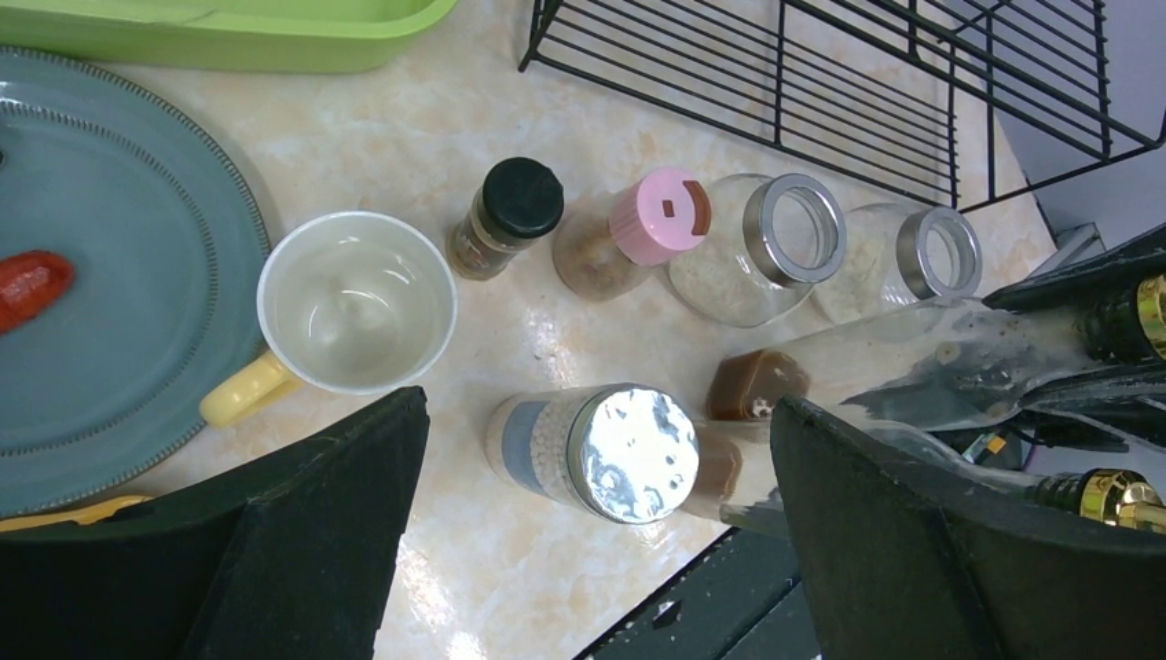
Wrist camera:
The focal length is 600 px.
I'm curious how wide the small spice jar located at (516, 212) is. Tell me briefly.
Just about 35 millimetres.
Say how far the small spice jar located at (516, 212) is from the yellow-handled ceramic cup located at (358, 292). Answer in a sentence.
The distance is about 120 millimetres.
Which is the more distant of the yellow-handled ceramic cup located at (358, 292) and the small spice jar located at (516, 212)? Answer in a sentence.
The yellow-handled ceramic cup is further away.
